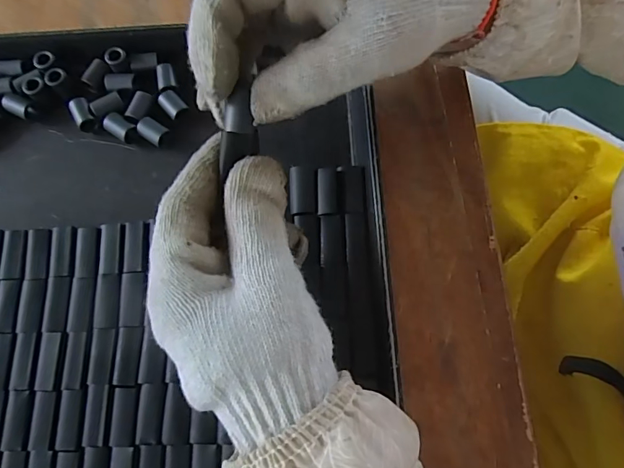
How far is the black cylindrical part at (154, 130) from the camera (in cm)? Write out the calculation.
Endpoints: (136, 125), (162, 141)
Physical span ≈ 2.0 cm
Span in the image = √((162 - 136)² + (141 - 125)²) = 31 px
Focal length ≈ 440 px
Depth = focal length × physical span / span in the image = 440 × 2.0 / 31 = 28.4 cm
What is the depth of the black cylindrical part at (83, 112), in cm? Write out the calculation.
Endpoints: (75, 98), (90, 131)
Physical span ≈ 2.6 cm
Span in the image = √((90 - 75)² + (131 - 98)²) = 36 px
Depth = focal length × physical span / span in the image = 440 × 2.6 / 36 = 31.8 cm
